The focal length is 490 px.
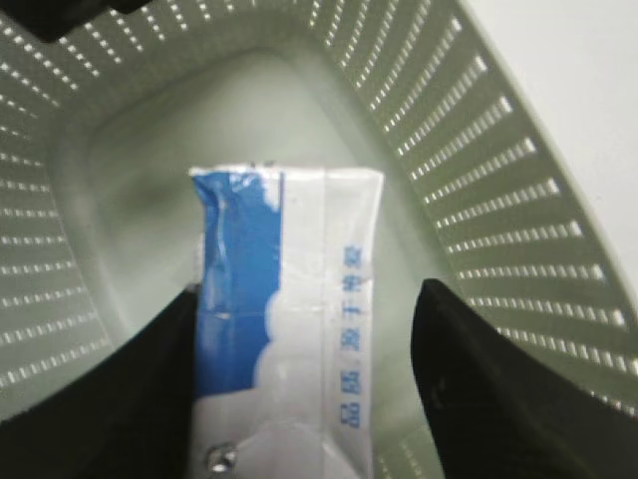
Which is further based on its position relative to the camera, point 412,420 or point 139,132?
point 139,132

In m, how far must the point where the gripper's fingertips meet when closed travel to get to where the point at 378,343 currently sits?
0.13

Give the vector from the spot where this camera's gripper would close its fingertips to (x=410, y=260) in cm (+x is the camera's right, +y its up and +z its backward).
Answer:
(4.8, 0.5, -13.6)

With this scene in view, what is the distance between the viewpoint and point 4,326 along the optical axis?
199mm

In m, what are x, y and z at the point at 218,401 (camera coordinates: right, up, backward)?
(-0.020, -0.035, -0.096)

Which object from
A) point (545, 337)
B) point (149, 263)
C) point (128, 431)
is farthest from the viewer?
point (149, 263)

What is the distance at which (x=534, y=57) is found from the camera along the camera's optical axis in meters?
0.27

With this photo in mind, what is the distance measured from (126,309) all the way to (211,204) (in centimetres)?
17.3

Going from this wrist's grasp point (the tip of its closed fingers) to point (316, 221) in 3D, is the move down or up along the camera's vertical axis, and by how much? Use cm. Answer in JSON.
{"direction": "up", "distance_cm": 2.5}

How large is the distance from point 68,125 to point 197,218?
0.08 meters

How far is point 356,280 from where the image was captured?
0.10 metres

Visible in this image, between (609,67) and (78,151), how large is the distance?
0.29 meters

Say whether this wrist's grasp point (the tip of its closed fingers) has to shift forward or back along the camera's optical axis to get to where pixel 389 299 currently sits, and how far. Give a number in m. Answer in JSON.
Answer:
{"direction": "forward", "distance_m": 0.131}

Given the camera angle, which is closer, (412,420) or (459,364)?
(459,364)

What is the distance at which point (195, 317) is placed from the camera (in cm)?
10.3

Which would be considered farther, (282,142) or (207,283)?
(282,142)

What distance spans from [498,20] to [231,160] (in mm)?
168

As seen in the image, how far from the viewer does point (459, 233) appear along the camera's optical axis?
251 millimetres

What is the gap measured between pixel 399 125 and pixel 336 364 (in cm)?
18.1

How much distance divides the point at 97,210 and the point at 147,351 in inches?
7.60

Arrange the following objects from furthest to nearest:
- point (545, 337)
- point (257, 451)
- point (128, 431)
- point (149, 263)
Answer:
point (149, 263) > point (545, 337) > point (257, 451) > point (128, 431)

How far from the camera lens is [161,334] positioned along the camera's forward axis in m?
0.09

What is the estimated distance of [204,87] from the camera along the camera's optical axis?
0.27 m

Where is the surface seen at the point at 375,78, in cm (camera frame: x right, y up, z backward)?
(2.8, 7.4, -25.4)

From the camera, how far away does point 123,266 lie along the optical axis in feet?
0.83

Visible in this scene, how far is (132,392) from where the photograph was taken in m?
0.08

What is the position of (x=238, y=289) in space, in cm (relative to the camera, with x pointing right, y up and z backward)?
(-1.7, -1.4, -9.9)
